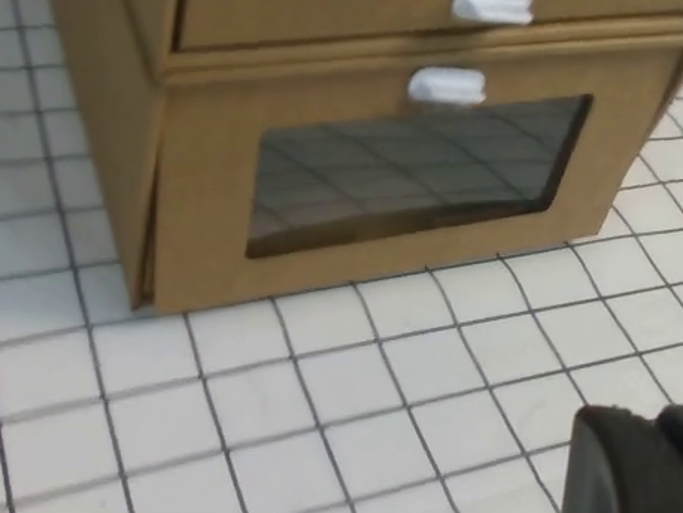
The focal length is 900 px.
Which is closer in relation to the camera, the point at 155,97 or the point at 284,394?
the point at 155,97

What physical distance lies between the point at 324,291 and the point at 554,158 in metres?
0.141

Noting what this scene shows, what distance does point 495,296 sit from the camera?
51.0cm

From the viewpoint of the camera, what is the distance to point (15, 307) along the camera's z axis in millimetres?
443

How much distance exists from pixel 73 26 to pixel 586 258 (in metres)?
0.328

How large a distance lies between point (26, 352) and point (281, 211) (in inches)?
5.54

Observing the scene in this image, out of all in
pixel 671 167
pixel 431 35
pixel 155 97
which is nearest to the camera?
pixel 155 97

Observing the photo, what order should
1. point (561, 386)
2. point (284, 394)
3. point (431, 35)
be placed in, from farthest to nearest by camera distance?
point (561, 386) > point (284, 394) > point (431, 35)

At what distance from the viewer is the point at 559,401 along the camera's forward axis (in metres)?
0.476

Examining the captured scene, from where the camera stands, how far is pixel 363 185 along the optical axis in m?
0.453

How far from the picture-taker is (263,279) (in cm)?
46.1

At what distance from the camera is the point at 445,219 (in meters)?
0.496

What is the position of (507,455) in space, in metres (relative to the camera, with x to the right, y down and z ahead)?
(0.081, 0.098, 0.447)

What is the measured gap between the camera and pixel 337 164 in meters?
0.433

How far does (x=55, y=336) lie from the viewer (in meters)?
0.438

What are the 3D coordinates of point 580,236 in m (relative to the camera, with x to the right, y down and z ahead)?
(0.141, -0.012, 0.545)

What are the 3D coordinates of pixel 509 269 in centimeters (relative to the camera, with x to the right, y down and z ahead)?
(9.6, 0.7, 52.7)

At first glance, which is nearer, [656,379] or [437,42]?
[437,42]

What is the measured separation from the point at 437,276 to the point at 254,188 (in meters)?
0.138

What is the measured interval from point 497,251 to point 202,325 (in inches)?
7.02

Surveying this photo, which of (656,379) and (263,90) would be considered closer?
(263,90)

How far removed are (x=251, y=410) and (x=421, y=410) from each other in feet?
0.281

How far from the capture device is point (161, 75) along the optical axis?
353mm
